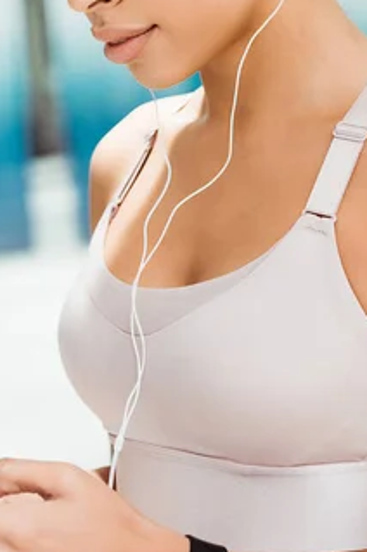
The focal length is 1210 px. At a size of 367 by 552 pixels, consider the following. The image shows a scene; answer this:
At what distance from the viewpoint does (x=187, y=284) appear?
118cm

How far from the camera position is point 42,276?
4766mm

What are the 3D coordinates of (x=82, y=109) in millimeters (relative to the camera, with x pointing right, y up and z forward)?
(-384, 629, 4558)

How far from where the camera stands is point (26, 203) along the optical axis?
463 centimetres

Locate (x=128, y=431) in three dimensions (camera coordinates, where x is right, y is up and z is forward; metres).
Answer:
(-0.05, -0.15, 1.22)

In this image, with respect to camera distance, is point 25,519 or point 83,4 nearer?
point 25,519

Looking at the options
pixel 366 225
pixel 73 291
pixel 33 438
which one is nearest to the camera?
pixel 366 225

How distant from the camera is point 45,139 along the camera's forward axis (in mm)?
4567

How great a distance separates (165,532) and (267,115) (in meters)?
0.46

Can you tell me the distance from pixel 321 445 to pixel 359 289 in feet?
0.46

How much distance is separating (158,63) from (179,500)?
0.42m

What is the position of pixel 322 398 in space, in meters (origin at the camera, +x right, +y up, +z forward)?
(0.12, -0.11, 1.05)

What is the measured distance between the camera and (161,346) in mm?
1122

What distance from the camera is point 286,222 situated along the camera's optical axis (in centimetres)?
113

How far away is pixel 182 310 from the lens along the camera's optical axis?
1122 millimetres

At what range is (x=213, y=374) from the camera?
42.6 inches

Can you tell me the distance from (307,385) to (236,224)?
0.20 m

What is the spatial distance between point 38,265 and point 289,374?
148 inches

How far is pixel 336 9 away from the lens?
1.20 metres

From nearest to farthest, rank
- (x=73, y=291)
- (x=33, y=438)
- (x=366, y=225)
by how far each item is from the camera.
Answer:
(x=366, y=225) → (x=73, y=291) → (x=33, y=438)

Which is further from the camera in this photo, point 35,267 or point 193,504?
point 35,267

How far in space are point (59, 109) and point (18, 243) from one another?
545mm

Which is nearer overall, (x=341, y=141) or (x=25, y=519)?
(x=25, y=519)
